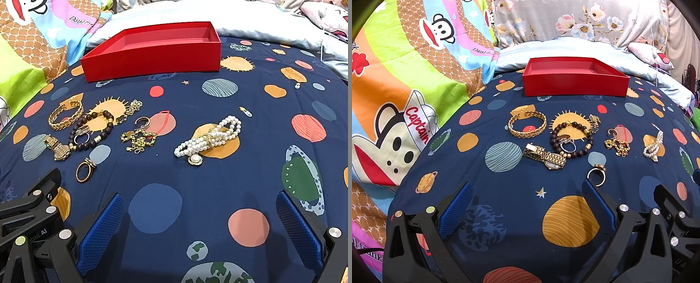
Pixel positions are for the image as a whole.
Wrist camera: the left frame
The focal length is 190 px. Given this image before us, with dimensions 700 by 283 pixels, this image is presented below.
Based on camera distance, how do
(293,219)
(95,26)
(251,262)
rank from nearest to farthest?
(293,219), (251,262), (95,26)

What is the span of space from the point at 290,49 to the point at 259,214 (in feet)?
1.566

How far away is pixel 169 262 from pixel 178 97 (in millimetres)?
192

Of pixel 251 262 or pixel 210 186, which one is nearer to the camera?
pixel 251 262

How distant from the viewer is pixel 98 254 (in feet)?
0.251

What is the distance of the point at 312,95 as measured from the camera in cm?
22.4

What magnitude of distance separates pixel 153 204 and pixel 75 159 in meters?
0.105

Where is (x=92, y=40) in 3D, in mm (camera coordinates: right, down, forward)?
(-266, -310, 487)

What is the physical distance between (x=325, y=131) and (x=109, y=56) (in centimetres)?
33.1

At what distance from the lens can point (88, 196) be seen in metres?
0.151

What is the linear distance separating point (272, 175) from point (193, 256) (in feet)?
0.305

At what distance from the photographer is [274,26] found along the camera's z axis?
0.494 metres

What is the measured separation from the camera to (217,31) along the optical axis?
43.6 centimetres

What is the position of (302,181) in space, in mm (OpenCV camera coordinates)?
(110, 35, 132)

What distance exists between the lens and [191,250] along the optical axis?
111mm

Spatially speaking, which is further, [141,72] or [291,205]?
[141,72]

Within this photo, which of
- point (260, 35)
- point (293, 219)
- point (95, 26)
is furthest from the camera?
point (95, 26)

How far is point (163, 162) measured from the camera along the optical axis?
169 millimetres

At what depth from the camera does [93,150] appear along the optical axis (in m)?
0.191

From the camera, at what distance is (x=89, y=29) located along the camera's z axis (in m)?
0.535

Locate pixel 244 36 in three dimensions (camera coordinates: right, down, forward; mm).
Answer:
(183, -290, 429)

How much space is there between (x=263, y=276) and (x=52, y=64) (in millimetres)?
570

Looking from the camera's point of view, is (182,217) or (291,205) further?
(182,217)
